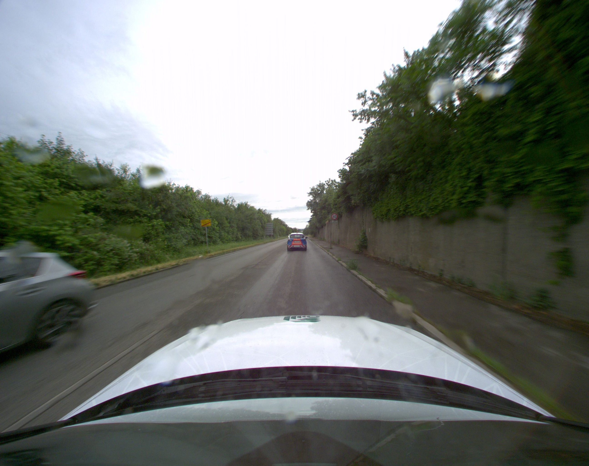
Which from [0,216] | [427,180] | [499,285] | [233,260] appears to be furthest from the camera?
[233,260]

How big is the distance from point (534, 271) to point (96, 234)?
1432 centimetres

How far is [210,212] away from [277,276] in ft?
75.9

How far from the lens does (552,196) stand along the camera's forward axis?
352 centimetres

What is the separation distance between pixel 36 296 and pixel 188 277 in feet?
16.7

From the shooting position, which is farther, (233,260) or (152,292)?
(233,260)

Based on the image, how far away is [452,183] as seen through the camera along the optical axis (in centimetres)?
567

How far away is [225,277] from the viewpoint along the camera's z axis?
7.85m

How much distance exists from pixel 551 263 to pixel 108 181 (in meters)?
23.8

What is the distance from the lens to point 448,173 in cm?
586

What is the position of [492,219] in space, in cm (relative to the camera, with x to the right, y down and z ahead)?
(430, -27, 488)

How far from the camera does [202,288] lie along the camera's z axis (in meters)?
6.38

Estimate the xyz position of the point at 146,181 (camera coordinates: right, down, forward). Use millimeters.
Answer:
(-10823, -3534, 15618)

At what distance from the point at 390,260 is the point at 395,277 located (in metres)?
3.62

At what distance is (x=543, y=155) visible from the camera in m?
3.63

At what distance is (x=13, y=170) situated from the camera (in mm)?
8577

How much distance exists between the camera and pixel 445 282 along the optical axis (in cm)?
584

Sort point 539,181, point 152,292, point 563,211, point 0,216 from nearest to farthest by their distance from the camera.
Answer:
1. point 563,211
2. point 539,181
3. point 152,292
4. point 0,216

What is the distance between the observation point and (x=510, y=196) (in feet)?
14.6

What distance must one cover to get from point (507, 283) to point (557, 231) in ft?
4.32

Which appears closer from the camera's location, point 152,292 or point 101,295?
point 101,295

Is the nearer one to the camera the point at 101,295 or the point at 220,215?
the point at 101,295

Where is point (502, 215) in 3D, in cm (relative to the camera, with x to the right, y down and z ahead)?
(429, -34, 463)
